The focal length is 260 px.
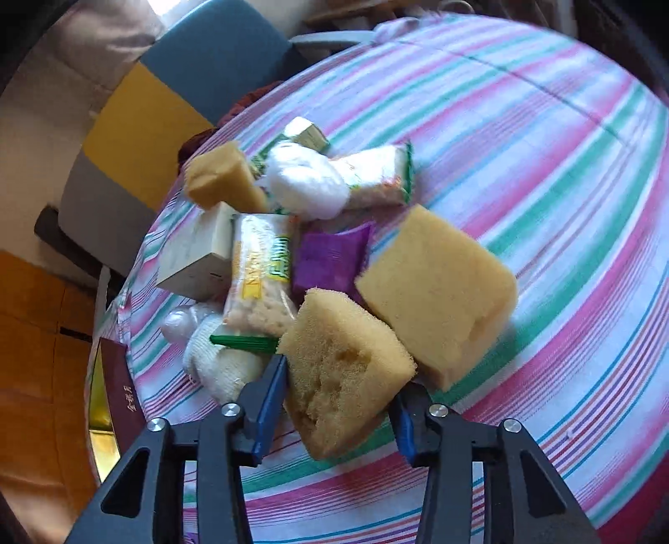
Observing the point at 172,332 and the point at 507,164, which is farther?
the point at 172,332

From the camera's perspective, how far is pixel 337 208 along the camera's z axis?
0.146 m

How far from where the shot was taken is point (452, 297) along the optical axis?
0.311 ft

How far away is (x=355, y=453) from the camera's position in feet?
0.409

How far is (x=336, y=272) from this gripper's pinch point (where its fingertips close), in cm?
4.7

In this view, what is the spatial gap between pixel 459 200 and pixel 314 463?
0.188 meters

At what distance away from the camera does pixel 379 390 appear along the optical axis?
84 mm

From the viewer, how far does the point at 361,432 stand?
94mm

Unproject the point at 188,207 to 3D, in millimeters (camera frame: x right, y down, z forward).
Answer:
(-213, -125, 321)

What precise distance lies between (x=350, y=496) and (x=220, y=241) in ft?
0.645

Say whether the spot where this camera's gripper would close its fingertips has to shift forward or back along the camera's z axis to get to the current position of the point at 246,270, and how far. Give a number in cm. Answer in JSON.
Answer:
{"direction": "forward", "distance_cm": 2.1}

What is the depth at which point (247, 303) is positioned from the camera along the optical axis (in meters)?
0.141

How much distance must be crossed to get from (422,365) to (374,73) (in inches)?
12.98

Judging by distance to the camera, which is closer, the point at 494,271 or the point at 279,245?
the point at 494,271

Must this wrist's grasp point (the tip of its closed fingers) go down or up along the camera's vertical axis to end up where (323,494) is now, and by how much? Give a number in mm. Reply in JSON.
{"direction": "down", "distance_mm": 87}

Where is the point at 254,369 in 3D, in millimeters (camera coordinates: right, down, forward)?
(-45, 43, 138)

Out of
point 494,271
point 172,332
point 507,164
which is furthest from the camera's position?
point 172,332

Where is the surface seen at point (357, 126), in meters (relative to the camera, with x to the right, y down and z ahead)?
(0.023, -0.160, 0.209)

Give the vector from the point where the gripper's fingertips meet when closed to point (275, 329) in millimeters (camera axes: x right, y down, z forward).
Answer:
(-33, -17, 9)

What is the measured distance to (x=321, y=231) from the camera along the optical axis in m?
0.187

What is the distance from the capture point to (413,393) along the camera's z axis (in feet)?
0.288

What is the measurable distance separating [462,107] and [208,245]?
0.794 ft

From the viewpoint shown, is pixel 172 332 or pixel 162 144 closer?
pixel 172 332

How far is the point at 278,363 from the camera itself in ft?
0.349

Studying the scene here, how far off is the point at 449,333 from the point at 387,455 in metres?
0.077

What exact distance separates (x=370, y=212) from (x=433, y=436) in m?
0.145

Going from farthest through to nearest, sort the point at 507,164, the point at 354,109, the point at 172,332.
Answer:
the point at 354,109, the point at 172,332, the point at 507,164
